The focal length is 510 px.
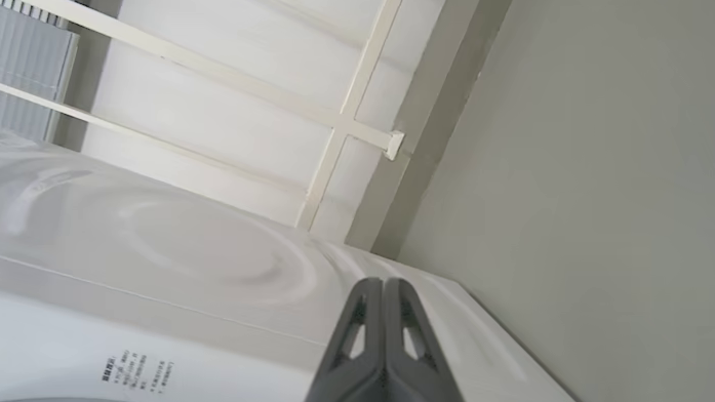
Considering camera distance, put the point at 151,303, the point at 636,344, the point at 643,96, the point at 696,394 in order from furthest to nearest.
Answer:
the point at 643,96 → the point at 636,344 → the point at 696,394 → the point at 151,303

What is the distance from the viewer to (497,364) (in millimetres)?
514

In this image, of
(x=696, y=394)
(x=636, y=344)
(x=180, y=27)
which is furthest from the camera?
(x=180, y=27)

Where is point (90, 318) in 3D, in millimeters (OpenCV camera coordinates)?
(-175, 77, 332)

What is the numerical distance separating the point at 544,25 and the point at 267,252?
67.6 centimetres

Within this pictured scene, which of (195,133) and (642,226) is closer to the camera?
(642,226)

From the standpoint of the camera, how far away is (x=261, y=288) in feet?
1.537

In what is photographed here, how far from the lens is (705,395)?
43.4 cm

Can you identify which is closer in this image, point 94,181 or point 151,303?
point 151,303

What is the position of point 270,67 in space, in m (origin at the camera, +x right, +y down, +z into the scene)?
(-0.193, -0.294, 1.124)

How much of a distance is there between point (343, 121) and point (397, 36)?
26.6cm

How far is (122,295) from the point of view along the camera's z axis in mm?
366

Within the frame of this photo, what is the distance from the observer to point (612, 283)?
1.882ft

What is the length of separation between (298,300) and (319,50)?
2.577ft

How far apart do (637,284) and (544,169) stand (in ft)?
0.881

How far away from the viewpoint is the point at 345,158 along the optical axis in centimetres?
121.3

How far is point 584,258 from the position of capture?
2.067 ft

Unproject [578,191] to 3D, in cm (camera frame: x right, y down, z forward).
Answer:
(29.8, -1.3, 68.1)

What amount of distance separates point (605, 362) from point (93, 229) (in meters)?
0.535

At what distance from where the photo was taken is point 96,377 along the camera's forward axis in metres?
0.341

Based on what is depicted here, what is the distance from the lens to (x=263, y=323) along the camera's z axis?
40.9cm

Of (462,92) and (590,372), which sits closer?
(590,372)

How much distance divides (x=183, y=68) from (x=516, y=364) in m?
0.894
